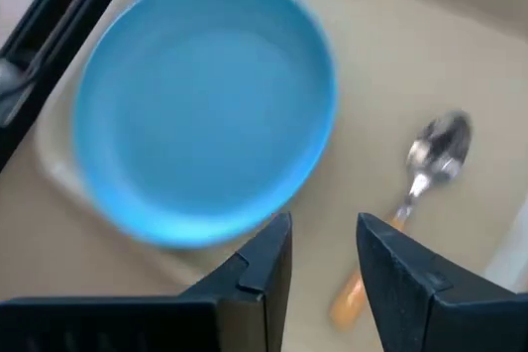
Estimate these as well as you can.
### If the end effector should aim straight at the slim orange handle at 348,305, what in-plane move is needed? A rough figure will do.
Go 1 in right and 5 in down.

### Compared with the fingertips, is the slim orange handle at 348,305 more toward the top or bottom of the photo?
The slim orange handle at 348,305 is nearer the bottom of the photo than the fingertips.

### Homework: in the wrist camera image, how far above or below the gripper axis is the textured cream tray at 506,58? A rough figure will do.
2 in up relative to the gripper axis.

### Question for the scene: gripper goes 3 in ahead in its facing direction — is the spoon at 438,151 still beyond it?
Yes.

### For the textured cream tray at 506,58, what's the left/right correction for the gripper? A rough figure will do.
7 in right to line up with the textured cream tray at 506,58.

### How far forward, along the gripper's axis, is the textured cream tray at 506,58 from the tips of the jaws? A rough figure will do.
About 8 in.

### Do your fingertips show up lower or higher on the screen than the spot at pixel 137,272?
In the photo, the fingertips appear higher than the spot at pixel 137,272.

